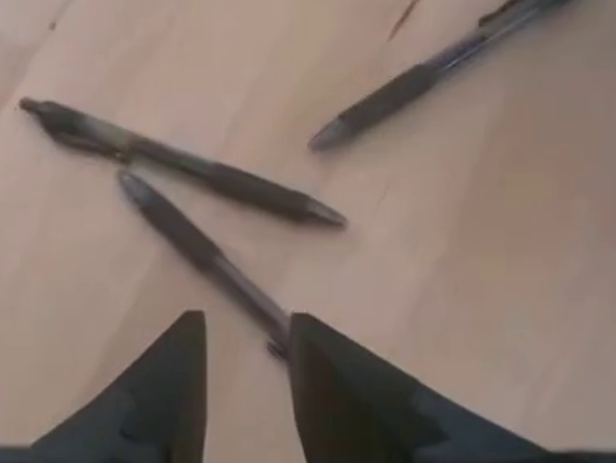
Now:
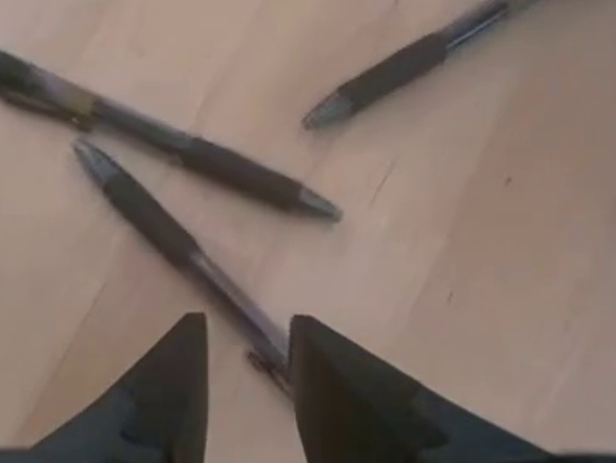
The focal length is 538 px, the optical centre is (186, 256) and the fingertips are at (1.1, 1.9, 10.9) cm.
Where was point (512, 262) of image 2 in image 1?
[508, 260]
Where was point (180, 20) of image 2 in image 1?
[204, 70]
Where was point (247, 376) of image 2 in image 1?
[267, 366]
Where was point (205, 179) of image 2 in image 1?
[228, 198]
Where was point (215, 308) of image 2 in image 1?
[236, 304]
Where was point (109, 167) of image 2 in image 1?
[147, 192]
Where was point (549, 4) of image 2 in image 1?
[527, 32]
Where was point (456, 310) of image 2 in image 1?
[453, 305]
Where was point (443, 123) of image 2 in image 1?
[436, 139]
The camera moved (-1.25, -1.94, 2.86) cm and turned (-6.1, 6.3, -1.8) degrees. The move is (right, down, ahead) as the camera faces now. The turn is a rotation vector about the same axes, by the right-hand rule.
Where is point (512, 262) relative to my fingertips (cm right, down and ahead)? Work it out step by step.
Match in image 1: (508, 260)
Lens distortion: small
With the camera's turn undone = (508, 260) rotated by (6.1, -6.3, 1.8) degrees = (434, 213)
Parallax in x = 434 - 512 = -78 px
Pixels from centre = 434 - 186 = 248 px
Depth = (focal length * move right - pixels from centre * move ahead) / parallax = (538 * (-1.25) - 248 * 2.86) / (-78) = (-672.5 - 709.28) / (-78) = -1381.78 / (-78) = 17.7 cm
Right of the camera ≈ 10.9 cm
Down from the camera ≈ 0.2 cm
From the fingertips = (right, down, depth) - fingertips = (10.9, 0.2, 17.7) - (1.1, 1.9, 10.9) = (9.8, -1.7, 6.8) cm
Would closing now pinch that exact spot? no
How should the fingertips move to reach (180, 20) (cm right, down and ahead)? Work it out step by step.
Match in image 1: (204, 70)
Lens distortion: small
With the camera's turn undone = (204, 70) rotated by (6.1, -6.3, 1.8) degrees = (151, 2)
Parallax in x = 151 - 180 = -29 px
Pixels from centre = 151 - 186 = -35 px
Depth = (focal length * move right - pixels from centre * move ahead) / parallax = (538 * (-1.25) - (-35) * 2.86) / (-29) = (-672.5 - (-100.1)) / (-29) = -572.4 / (-29) = 19.7 cm
Right of the camera = (x - centre x) * depth / focal length = (180 - 186) * 19.7 / 538 = -0.2 cm
Down from the camera = (y - centre y) * depth / focal length = (20 - 256) * 19.7 / 538 = -8.6 cm
From the fingertips = (right, down, depth) - fingertips = (-0.2, -8.6, 19.7) - (1.1, 1.9, 10.9) = (-1.3, -10.5, 8.8) cm
Would closing now pinch that exact spot? no
